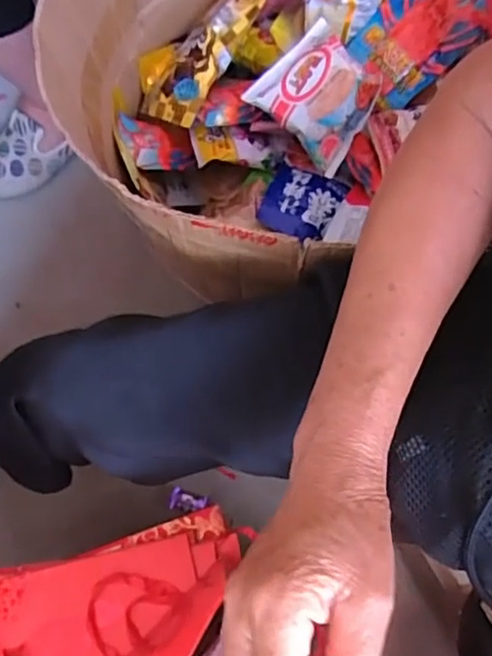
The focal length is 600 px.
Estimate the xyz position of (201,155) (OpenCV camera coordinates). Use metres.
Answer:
(-0.047, -0.181, 0.649)

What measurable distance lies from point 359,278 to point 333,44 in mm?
405

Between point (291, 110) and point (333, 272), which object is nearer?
point (333, 272)

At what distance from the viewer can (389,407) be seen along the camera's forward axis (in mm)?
293

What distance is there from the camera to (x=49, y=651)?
53.4cm

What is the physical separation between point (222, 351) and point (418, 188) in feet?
0.496

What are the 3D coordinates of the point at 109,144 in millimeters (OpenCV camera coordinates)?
(-137, -184, 621)

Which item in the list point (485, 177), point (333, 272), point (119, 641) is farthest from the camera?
point (119, 641)

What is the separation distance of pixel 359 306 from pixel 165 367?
12.9 cm

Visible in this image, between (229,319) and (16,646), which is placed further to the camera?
(16,646)

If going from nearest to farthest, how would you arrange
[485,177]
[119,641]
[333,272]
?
[485,177]
[333,272]
[119,641]

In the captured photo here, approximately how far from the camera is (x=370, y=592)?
246 millimetres

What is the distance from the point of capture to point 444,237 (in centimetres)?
31.9

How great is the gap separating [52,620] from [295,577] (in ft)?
1.289

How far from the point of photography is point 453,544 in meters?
0.328

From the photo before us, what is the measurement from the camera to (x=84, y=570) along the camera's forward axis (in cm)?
54.8

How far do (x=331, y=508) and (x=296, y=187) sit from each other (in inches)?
17.58

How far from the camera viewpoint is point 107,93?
656 millimetres

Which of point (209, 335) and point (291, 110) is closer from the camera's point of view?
point (209, 335)

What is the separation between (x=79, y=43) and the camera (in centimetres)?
57.7

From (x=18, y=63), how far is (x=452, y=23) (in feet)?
1.677

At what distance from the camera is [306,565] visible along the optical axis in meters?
0.247

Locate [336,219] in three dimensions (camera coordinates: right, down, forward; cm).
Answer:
(9.6, -11.4, 64.7)
